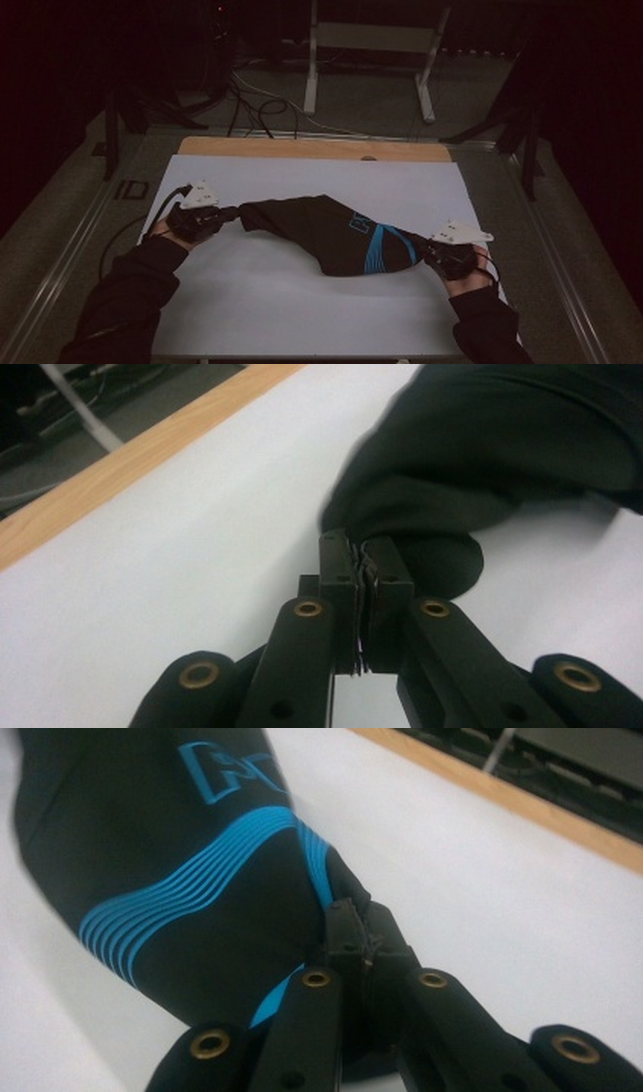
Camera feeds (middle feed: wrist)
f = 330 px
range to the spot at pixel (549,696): 5.4 centimetres
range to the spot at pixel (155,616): 23.1 centimetres
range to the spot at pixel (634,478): 18.0 centimetres
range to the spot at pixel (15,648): 22.8 centimetres
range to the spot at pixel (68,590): 25.1 centimetres
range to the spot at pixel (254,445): 32.4 centimetres
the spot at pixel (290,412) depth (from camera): 34.8 centimetres
